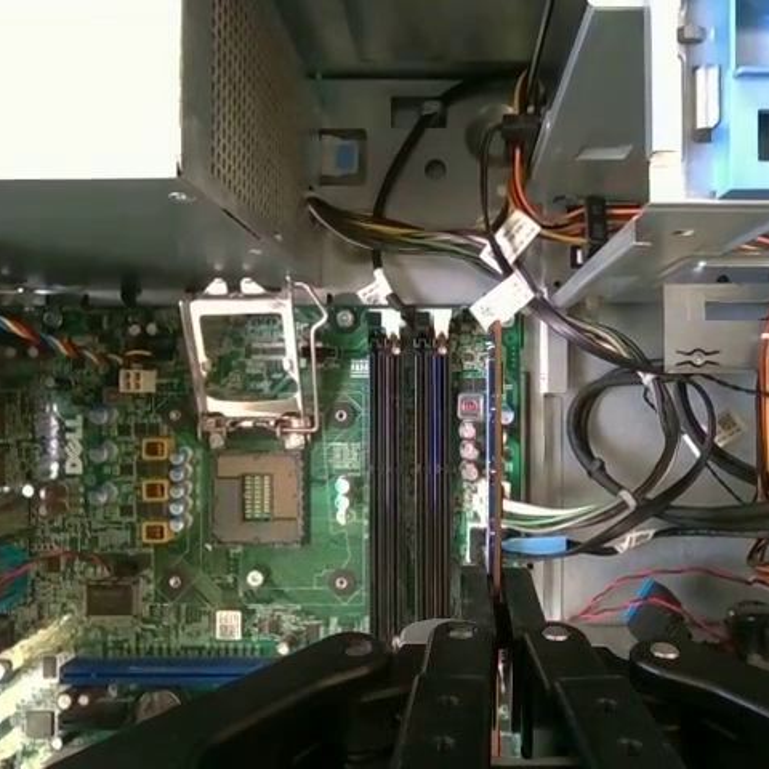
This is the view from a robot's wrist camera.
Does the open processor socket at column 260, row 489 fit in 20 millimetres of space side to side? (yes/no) no
